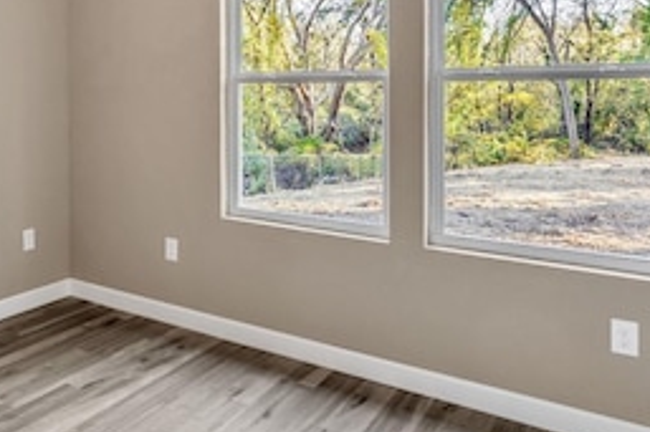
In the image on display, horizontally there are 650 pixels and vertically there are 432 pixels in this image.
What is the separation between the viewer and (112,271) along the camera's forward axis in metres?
3.94

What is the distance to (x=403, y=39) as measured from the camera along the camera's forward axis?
304 cm

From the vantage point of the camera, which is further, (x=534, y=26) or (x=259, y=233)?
(x=259, y=233)

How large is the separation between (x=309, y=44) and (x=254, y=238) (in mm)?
1041

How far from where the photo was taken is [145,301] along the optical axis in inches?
152

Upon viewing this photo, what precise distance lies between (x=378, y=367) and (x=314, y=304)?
0.39 meters

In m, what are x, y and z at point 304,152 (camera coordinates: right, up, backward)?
(-0.13, 0.33, -3.43)

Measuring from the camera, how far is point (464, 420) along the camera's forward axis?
120 inches

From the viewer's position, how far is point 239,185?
3607mm

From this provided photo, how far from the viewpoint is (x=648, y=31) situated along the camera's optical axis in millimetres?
2734

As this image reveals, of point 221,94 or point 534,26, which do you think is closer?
point 534,26

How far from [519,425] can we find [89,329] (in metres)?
2.08

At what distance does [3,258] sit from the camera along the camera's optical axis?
3.56 m

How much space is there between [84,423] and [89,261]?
1544 millimetres

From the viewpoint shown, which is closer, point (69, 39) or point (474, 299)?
point (474, 299)

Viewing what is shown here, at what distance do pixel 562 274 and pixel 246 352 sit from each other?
1.49m

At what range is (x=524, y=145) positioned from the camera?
117 inches

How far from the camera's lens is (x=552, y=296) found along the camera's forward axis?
2950 mm

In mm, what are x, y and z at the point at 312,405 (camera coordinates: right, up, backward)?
(-102, -784, -3034)

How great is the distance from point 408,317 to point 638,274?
2.85ft

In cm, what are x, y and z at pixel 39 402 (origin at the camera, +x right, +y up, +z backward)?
(-123, -81, -275)
